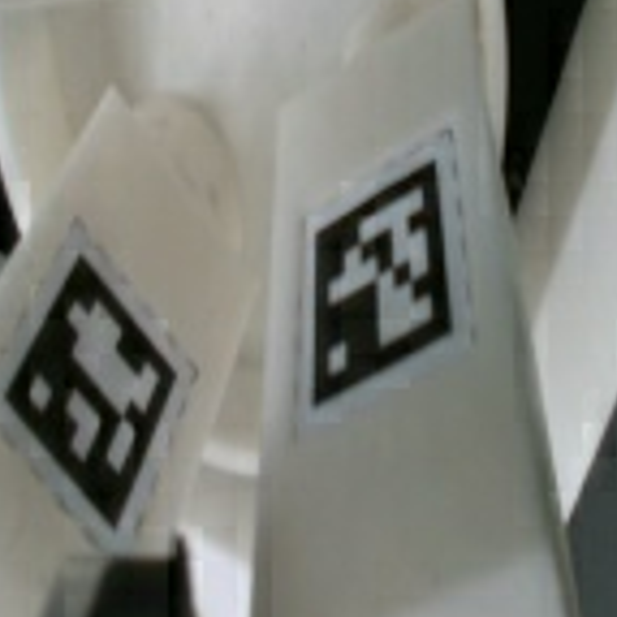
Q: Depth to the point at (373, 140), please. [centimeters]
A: 10.9 centimeters.
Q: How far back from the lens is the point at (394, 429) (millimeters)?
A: 84 millimeters.
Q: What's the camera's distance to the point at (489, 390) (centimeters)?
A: 7.9 centimeters.
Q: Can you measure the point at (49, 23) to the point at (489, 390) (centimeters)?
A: 11.3 centimeters.
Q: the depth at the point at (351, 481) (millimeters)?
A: 83 millimeters.
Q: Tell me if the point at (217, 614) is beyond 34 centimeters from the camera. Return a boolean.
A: False
